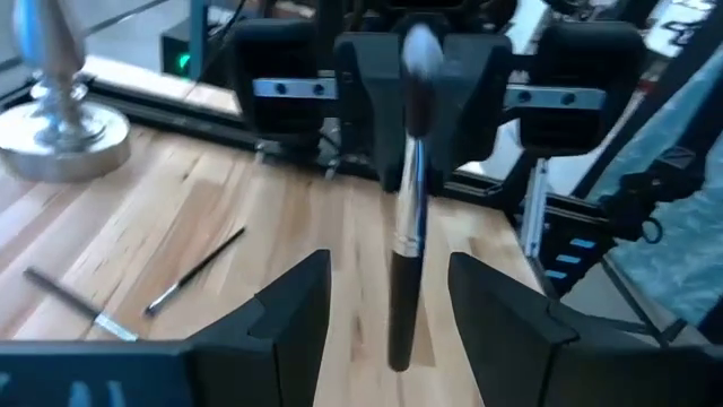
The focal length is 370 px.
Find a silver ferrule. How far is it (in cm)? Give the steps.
Pixel: (412, 190)
Edges: (408, 255), (416, 138)
Apparent size = sqrt((416 - 408)**2 + (255 - 138)**2) = 117 px
Physical size ~ 4.2 cm
Depth = focal length * physical size / apparent size = 370 * 4.2 / 117 = 13.3 cm
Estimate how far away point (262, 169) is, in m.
0.53
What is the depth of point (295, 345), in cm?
6.6
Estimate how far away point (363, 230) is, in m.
0.49
